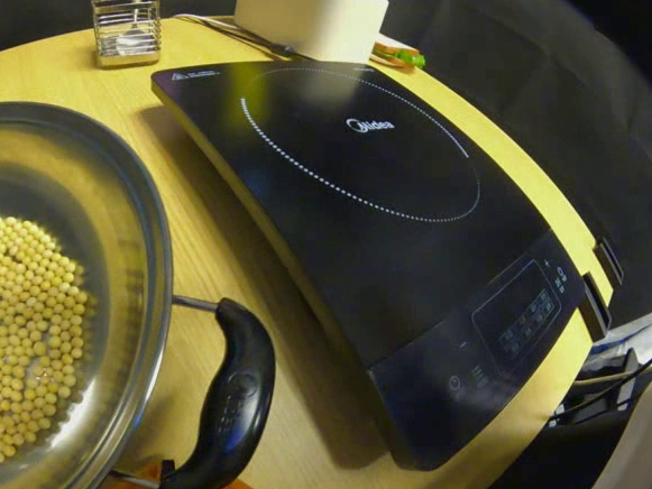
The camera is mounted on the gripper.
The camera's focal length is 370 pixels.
From this vantage point, how far off is the spot at 30,43? In cm, please. No need to be exact. Around 34 cm
How distant is the spot at 211,117 from the spot at 204,386? In cm, please. No need to be exact. Around 19 cm
Point to the wooden desk, then give the depth in cm. It may not be in the frame, in which case answer 'n/a'. 237,260, 21 cm
Find a black curved pot handle and give the pixel. It may not be in the frame, in which case answer 'n/a'. 231,400
Find the black induction cooktop. Give the pixel, then the depth in cm. It may not be in the frame, in which case answer 'n/a'. 372,227, 21 cm
